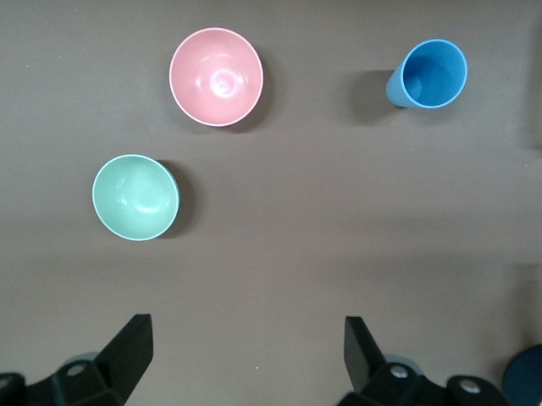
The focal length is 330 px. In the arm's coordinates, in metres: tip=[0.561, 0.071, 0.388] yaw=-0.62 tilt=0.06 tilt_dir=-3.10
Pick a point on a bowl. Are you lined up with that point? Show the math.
Bowl: at (215, 68)
Where the gripper would land: (274, 204)
Error right in the picture ≈ -0.089 m
Error up in the picture ≈ 0.217 m
Picture right, in the arm's axes = (cos(yaw), sin(yaw)) = (cos(-0.62), sin(-0.62)) = (0.814, -0.581)
Picture up, in the arm's axes = (-sin(yaw), cos(yaw)) = (0.581, 0.814)
Move = error right × picture right + error up × picture up = -0.089 × (0.814, -0.581) + 0.217 × (0.581, 0.814) = (0.054, 0.228) m
Goal = tip + move = (0.561, 0.071) + (0.054, 0.228) = (0.615, 0.299) m
Distance to move = √(0.054² + 0.228²) = 0.234 m
Lined up (within 0.02 m)? 0.234 ≥ 0.02, so no
